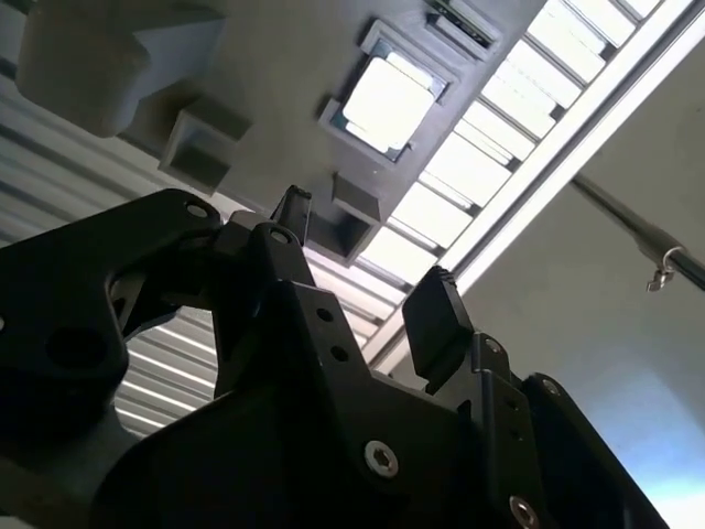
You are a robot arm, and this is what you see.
As far as I can tell, the point at (x=313, y=204) is 11.7 inches from the camera.
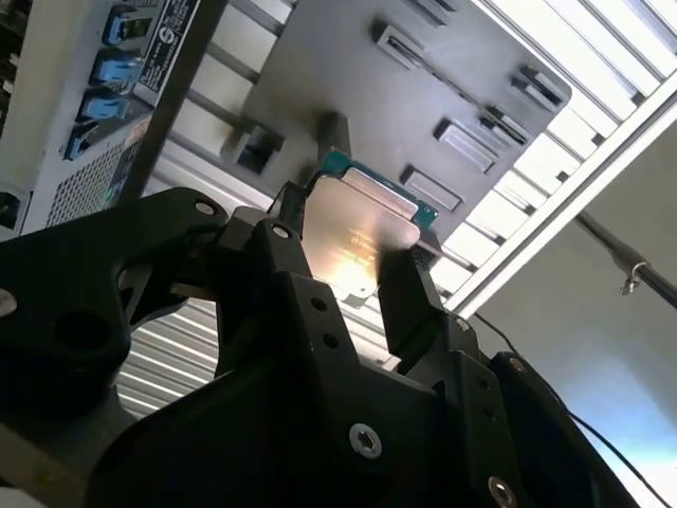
As far as I can tell, the point at (x=94, y=292) is 2.7 inches from the camera.
